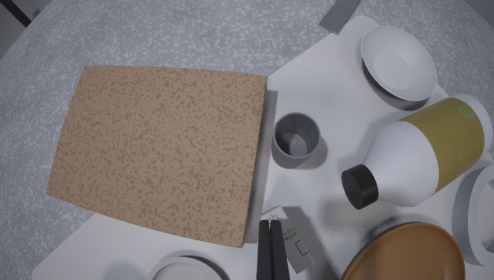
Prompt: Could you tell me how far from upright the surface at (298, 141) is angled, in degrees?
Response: approximately 90°

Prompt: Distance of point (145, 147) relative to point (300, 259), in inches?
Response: approximately 5 inches

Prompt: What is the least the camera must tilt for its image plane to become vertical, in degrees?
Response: approximately 74°

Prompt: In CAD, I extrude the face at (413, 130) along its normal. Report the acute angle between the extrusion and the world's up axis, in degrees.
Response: approximately 35°

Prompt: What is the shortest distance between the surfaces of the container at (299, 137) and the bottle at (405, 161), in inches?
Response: approximately 1 inch

